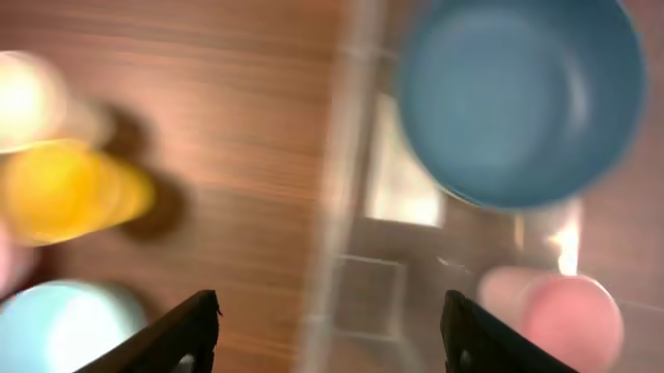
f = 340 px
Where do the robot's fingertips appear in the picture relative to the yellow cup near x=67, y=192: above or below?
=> Below
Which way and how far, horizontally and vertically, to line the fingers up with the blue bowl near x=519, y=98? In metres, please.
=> Right 0.187 m, up 0.004 m
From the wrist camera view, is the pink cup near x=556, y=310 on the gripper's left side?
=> No
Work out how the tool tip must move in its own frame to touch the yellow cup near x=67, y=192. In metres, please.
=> Left 0.178 m, down 0.030 m, forward 0.129 m
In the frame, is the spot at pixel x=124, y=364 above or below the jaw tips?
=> Below
